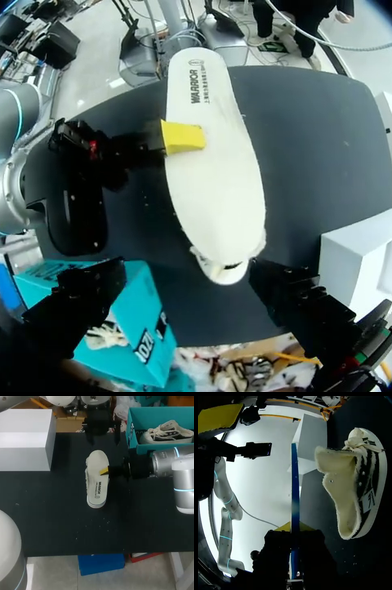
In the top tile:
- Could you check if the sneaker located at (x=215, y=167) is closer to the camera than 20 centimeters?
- Yes
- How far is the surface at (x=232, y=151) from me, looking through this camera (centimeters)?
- Its depth is about 14.8 centimeters.
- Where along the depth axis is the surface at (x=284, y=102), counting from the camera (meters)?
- 0.292 meters from the camera.
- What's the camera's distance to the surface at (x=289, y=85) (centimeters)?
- Maybe 28.7 centimeters.
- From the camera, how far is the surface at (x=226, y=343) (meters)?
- Somewhere near 0.335 meters.
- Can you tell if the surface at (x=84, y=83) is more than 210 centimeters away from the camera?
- No
